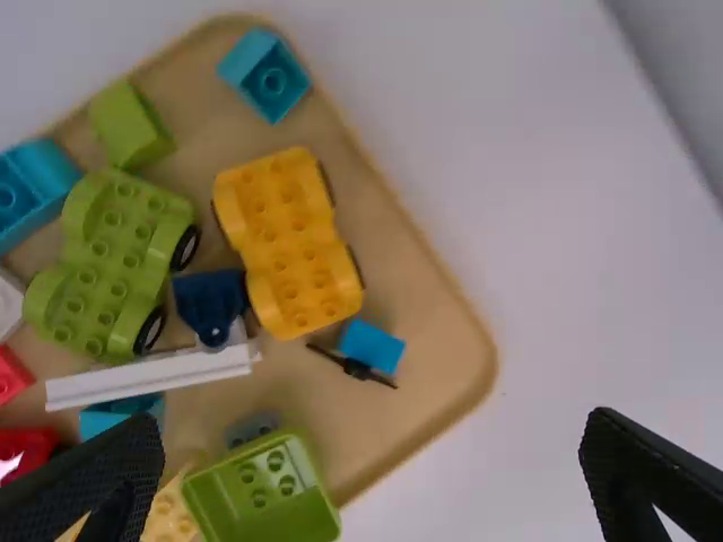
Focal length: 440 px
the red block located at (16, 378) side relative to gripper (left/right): left
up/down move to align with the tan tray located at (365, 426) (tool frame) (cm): down by 13.5
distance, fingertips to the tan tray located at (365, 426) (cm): 19.3
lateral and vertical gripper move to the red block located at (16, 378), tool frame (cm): left by 19.5; down by 8.4
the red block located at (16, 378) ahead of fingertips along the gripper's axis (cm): 12.0
